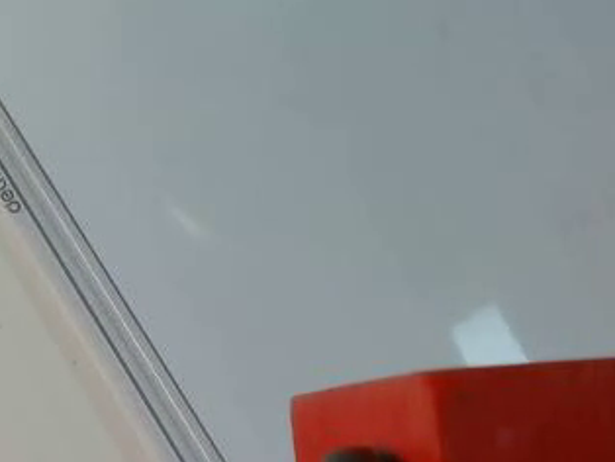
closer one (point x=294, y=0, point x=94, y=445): Point x=94, y=445.
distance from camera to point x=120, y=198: 37.5 centimetres.
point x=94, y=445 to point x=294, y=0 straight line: 16.3 centimetres.
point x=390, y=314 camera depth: 37.5 centimetres.
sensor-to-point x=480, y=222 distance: 39.0 centimetres.
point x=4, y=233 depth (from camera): 36.8 centimetres.
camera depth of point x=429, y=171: 39.4 centimetres.
